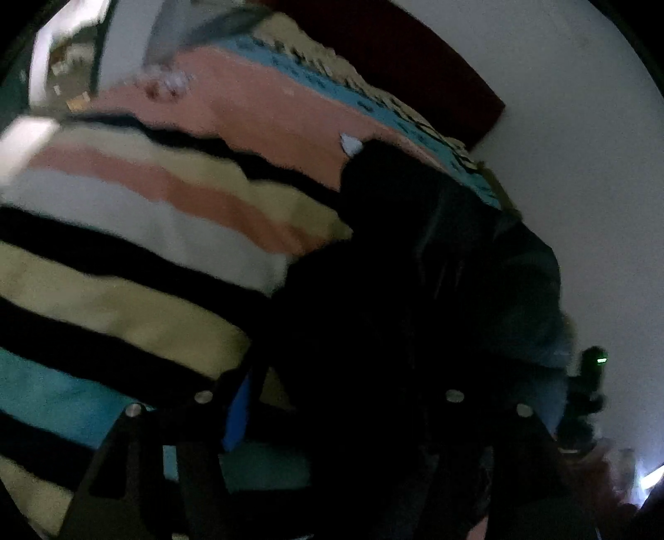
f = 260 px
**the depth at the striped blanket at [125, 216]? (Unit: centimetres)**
15.9 centimetres

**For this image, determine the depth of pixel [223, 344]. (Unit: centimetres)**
15.6 centimetres

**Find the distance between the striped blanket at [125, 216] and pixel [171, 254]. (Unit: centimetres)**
6.2 centimetres

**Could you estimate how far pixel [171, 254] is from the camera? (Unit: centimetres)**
16.9 centimetres

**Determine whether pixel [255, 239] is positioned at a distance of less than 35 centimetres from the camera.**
yep

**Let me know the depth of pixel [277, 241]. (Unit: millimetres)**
230 millimetres

